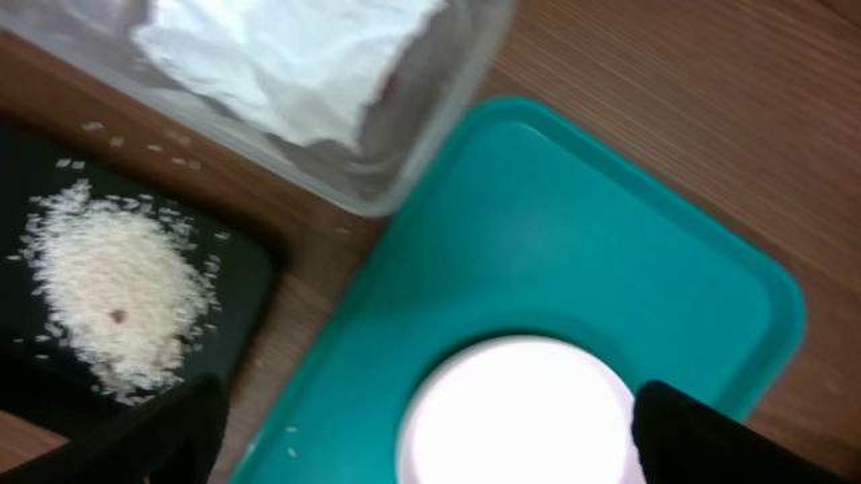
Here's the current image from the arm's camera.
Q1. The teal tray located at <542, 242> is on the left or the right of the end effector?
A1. right

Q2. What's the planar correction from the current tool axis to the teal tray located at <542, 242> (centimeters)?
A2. right: 8.3, down: 7.3

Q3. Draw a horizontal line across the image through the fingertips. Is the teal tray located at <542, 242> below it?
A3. no

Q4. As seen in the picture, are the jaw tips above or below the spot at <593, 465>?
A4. above

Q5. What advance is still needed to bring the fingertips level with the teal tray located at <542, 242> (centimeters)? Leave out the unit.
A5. 22.8

